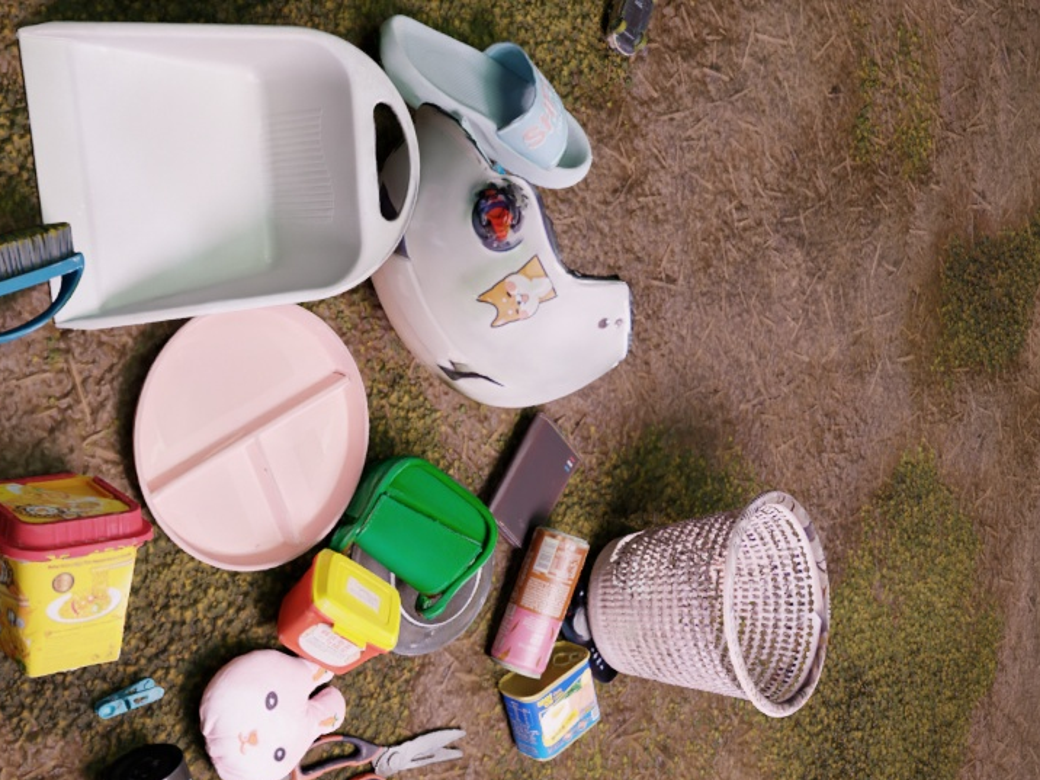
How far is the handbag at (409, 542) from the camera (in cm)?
120.5
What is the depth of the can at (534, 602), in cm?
134.3
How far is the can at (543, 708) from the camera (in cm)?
138.7
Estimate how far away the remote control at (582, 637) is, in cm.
142.8
